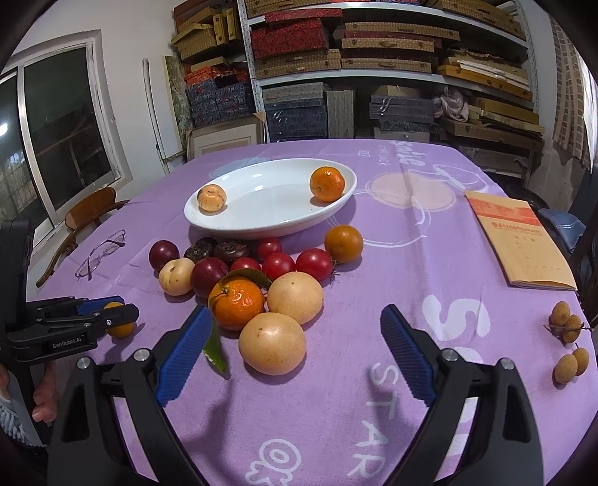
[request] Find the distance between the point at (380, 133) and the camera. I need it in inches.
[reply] About 46.8 inches.
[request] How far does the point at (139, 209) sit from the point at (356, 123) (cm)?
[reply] About 133.5 centimetres, straight-line.
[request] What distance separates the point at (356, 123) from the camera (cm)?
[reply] About 129.7 centimetres from the camera.
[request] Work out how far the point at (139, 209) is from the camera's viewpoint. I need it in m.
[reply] Around 0.475 metres.
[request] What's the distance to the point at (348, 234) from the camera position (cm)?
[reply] That's 21.5 centimetres.
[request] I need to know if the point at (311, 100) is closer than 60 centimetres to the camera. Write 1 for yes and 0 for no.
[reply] 0
